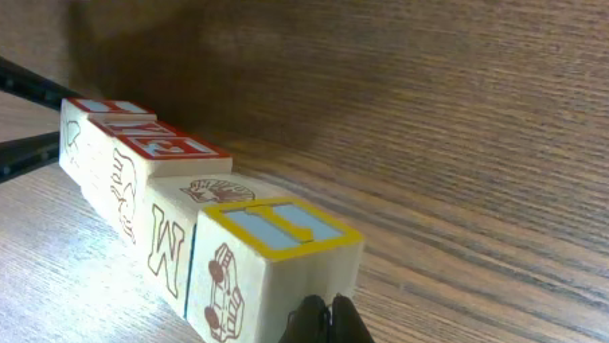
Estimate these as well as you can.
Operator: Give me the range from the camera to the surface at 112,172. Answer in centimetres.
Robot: 14.6 cm
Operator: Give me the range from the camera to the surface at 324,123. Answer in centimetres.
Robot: 16.5 cm
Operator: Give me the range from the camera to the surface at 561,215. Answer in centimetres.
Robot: 13.3 cm
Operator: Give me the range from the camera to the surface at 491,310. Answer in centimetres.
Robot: 14.8 cm
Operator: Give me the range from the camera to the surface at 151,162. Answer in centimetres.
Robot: 12.9 cm
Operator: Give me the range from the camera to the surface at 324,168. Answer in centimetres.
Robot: 16.8 cm
